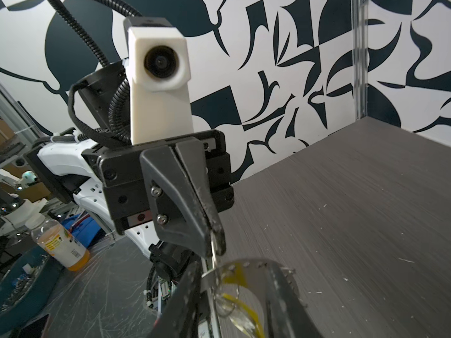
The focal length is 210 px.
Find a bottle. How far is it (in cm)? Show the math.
Position in the image: (49, 233)
Edges: (30, 217), (84, 265)
Apparent size = sqrt((84 - 30)^2 + (265 - 217)^2) = 72 px
Real size: about 20.2 cm
Distance = focal length * real size / apparent size = 210 * 20.2 / 72 = 58.9 cm
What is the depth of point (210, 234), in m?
0.103
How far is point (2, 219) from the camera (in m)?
0.959
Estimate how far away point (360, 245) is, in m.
0.445
